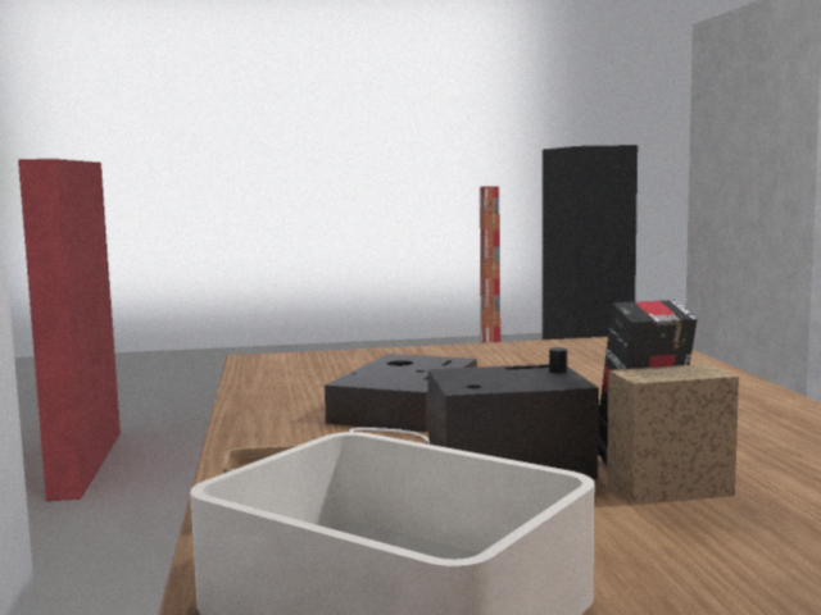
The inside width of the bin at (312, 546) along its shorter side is 14 centimeters.
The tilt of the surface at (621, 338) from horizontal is 90 deg.
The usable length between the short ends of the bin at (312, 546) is 19 centimeters.
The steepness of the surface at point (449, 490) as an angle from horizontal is 90 deg.
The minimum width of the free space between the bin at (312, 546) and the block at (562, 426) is 10 centimeters.
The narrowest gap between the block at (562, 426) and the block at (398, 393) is 7 centimeters.
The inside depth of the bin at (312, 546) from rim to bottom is 7 centimeters.
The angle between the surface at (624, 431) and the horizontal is 90 deg.
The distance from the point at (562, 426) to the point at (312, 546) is 33 centimeters.
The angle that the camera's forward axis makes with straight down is 82 deg.
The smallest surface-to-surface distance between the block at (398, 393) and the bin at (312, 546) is 25 centimeters.
